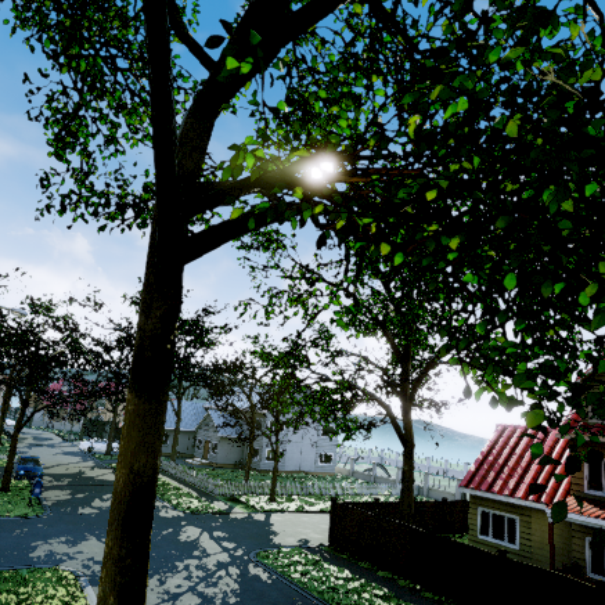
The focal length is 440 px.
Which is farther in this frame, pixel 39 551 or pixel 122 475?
pixel 39 551

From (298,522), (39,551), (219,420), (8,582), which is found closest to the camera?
(8,582)

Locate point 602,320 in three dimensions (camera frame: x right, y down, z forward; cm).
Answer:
(137, 9, 216)

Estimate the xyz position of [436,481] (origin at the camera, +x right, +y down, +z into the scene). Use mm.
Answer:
(18363, 25077, 61656)

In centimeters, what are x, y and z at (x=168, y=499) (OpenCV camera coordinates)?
(-889, 1291, 2746)

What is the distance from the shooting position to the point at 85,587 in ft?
42.1

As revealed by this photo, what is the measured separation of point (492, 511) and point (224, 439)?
30504mm

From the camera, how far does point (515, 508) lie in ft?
66.7

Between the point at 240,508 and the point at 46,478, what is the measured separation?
14.5 meters

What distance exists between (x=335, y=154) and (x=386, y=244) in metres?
2.29

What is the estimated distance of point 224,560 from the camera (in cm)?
1715

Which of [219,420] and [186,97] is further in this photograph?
[219,420]

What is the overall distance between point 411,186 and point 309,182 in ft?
3.44

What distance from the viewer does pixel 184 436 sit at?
2021 inches

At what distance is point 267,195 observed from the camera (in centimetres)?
929

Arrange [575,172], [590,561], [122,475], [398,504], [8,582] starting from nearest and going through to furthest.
[575,172], [122,475], [8,582], [590,561], [398,504]

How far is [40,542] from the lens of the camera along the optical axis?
16.4 metres

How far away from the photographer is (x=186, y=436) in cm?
5144

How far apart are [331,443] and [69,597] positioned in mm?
39482

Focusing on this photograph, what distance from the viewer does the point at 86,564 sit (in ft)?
48.4

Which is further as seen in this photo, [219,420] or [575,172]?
[219,420]

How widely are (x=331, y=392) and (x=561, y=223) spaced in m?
16.6

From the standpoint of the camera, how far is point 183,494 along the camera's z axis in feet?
95.1
